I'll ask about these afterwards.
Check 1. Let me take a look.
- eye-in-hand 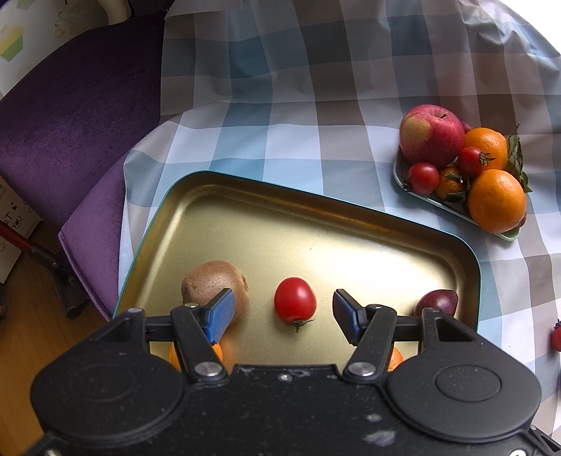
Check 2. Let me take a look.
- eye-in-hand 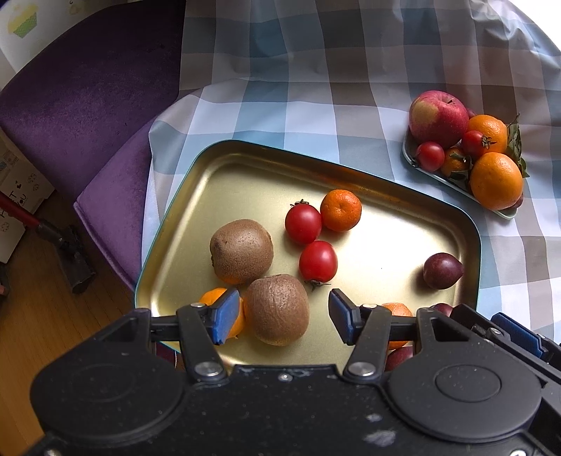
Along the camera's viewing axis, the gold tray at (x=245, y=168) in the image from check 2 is 281 mm out.
